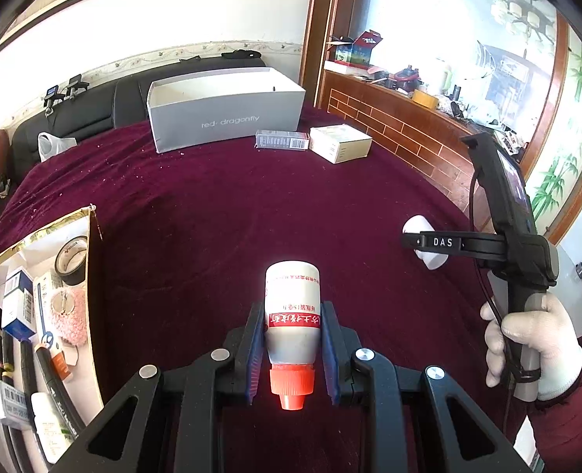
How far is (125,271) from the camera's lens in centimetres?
20.0

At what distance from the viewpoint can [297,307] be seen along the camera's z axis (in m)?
0.101

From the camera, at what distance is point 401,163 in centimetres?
44.1

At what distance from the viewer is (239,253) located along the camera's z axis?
0.775 feet

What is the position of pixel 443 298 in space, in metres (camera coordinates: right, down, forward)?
(0.170, 0.066, 0.221)

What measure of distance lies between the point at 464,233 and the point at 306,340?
0.146m

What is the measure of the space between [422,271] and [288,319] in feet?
0.699

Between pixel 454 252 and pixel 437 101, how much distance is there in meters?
0.919

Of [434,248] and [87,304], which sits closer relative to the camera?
[87,304]

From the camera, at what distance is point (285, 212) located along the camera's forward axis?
0.951 feet

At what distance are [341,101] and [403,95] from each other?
424 mm

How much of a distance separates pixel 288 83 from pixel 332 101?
957 millimetres

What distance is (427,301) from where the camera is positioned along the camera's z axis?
217 mm

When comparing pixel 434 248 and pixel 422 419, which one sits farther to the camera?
pixel 434 248

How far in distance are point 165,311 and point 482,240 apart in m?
0.261

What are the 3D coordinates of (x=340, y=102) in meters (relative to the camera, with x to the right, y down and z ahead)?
(0.276, -0.752, 1.167)

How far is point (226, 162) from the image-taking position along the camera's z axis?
363 mm

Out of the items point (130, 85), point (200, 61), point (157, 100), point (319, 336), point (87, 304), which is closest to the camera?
point (319, 336)

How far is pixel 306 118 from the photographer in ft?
1.810

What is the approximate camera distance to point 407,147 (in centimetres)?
90.2

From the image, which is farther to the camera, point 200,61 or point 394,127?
point 200,61

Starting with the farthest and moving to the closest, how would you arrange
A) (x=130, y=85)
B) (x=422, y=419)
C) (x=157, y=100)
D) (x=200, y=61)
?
(x=200, y=61), (x=130, y=85), (x=157, y=100), (x=422, y=419)

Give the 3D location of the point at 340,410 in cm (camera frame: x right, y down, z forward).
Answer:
(3.7, 12.7, 13.9)
